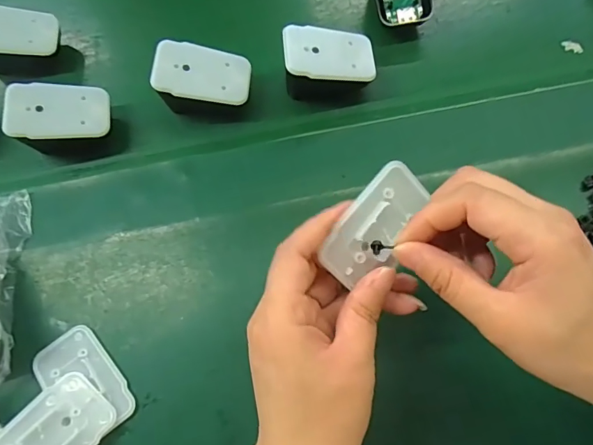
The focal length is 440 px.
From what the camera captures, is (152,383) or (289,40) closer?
(152,383)

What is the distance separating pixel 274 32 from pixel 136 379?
30.54 inches

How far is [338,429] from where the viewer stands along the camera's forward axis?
0.196 meters

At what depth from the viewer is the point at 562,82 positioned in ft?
1.145

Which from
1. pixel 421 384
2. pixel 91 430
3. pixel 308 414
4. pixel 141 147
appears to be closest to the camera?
pixel 308 414

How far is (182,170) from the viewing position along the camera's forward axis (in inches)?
12.93

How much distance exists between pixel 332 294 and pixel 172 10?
0.731 m

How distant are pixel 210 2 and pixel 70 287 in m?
0.694

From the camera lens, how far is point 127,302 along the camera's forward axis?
30.1 cm

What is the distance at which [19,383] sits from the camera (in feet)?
0.927

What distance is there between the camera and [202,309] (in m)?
0.303

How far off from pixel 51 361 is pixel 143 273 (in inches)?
3.09

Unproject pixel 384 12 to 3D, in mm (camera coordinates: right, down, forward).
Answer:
(70, -165, 350)

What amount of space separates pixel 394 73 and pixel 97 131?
23.4cm

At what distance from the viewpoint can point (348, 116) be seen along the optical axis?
347 mm

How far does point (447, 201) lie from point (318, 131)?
164 mm

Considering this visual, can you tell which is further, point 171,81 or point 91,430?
point 171,81

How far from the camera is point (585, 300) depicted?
180 millimetres

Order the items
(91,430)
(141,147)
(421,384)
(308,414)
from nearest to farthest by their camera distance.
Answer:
(308,414)
(91,430)
(421,384)
(141,147)

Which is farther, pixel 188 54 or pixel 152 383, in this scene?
pixel 188 54

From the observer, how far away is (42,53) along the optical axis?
345 mm

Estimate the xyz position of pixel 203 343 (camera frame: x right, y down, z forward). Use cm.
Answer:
(-6.3, 8.1, 29.8)

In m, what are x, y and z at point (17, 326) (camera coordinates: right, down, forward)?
(-0.184, 0.068, 0.295)
